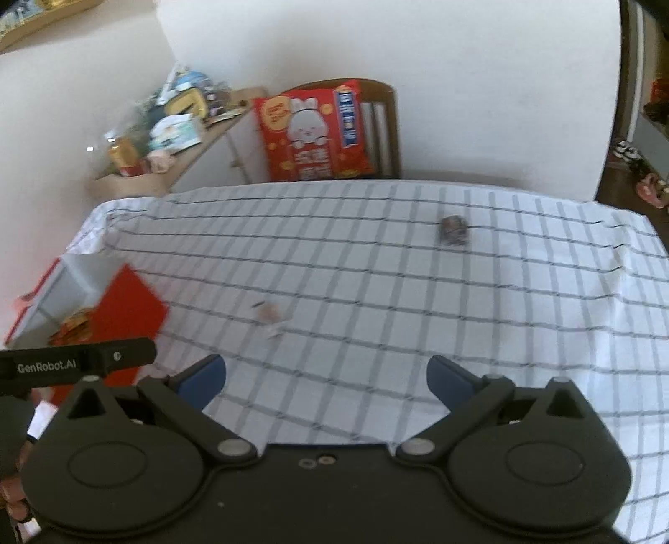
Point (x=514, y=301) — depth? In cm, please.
About 29.5 centimeters.
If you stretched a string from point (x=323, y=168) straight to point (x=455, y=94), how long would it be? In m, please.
Around 0.515 meters, point to point.
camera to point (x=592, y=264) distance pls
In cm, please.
28.9 centimeters.
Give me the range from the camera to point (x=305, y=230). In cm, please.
Close to 44.3 centimeters.
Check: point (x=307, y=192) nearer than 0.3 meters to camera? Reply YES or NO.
NO
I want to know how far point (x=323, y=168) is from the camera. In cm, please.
Roughly 97.7 centimeters from the viewpoint.
